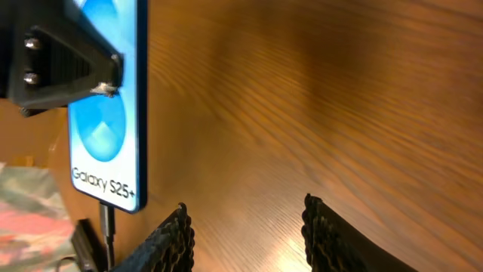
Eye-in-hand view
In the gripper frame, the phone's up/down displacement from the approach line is 19 millimetres up.
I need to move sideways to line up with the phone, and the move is 79 millimetres to the left.
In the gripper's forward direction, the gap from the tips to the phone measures 64 millimetres.
